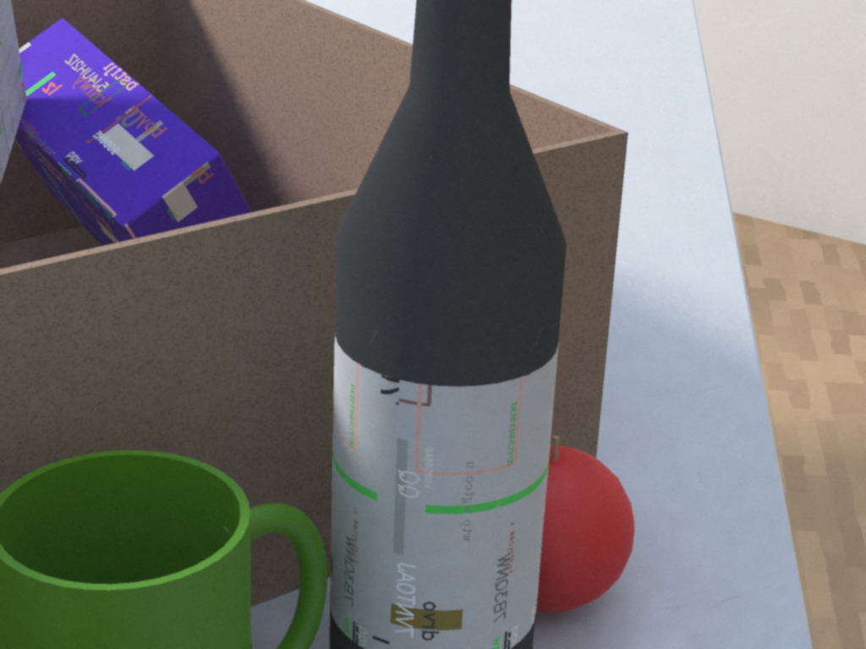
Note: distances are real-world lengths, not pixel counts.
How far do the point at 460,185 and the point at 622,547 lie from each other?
0.205 metres

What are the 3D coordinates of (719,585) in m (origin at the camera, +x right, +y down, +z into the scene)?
(0.121, 0.110, 0.696)

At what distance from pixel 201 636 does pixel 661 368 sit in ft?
1.401

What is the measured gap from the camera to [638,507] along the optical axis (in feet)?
2.460

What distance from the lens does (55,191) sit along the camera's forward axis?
3.063 feet

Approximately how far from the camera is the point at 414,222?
1.678 ft

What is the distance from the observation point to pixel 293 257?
24.16 inches

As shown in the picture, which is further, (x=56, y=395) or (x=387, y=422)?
(x=56, y=395)

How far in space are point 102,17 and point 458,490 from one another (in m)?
0.530

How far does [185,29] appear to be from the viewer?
979mm

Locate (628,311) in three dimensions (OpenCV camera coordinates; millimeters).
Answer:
(112, -8, 942)

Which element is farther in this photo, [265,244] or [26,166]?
[26,166]

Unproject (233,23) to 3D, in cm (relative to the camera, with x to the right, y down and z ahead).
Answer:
(-11.3, -17.1, 93.3)

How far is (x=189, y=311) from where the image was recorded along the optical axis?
0.593 meters

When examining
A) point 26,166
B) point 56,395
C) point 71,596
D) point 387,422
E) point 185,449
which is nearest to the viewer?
point 71,596

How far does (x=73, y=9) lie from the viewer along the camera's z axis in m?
0.957

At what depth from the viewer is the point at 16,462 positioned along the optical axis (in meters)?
0.571

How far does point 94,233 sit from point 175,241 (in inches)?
13.85

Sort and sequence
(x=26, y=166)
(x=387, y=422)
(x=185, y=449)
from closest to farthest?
1. (x=387, y=422)
2. (x=185, y=449)
3. (x=26, y=166)

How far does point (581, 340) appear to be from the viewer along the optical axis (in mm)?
732

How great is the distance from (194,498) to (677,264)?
20.35 inches

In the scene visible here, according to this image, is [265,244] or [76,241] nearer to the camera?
[265,244]

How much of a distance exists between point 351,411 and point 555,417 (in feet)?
0.689
